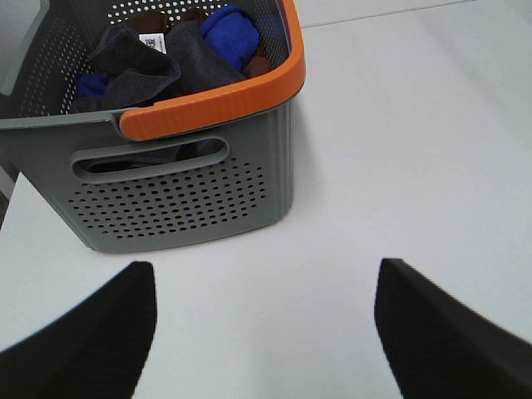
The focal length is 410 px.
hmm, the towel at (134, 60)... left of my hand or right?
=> left
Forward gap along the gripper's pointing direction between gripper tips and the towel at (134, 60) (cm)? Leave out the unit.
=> 35
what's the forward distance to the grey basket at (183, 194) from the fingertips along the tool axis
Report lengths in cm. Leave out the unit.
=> 23
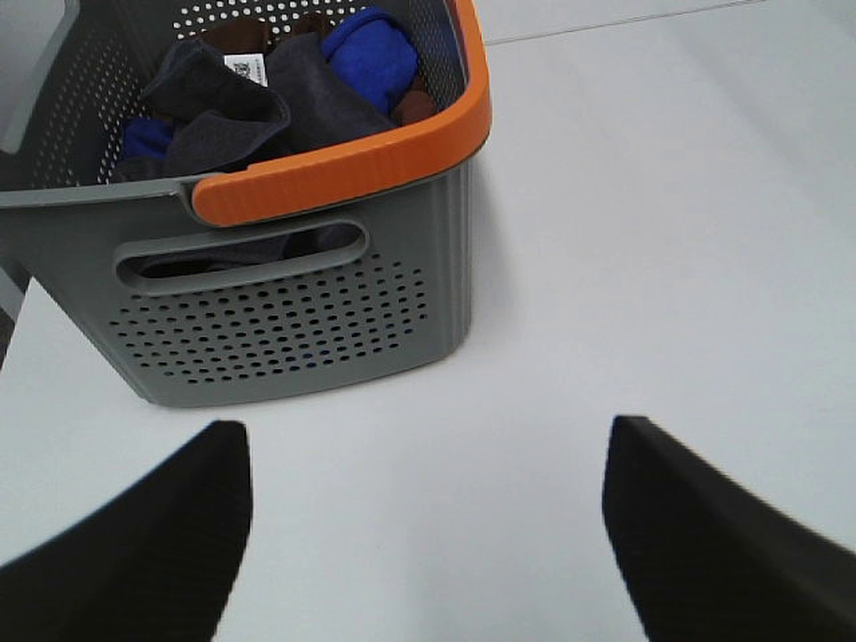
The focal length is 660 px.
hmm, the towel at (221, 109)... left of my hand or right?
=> left
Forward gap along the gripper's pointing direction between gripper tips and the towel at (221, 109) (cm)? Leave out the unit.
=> 35
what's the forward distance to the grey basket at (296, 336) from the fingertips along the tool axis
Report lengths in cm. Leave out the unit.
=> 24
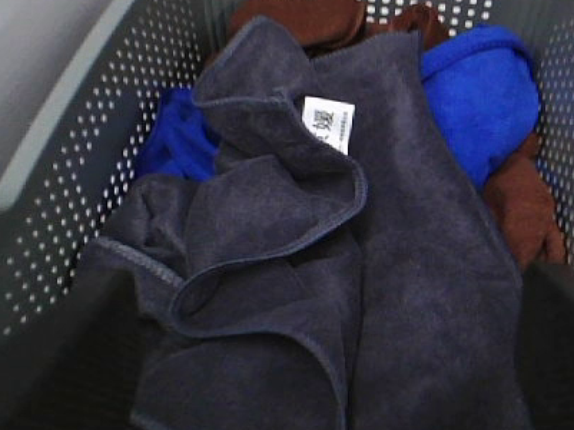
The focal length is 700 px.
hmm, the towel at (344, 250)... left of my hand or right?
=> right
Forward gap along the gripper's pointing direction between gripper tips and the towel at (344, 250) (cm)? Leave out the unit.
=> 20
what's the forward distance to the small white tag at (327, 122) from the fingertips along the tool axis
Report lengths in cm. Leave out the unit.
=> 23
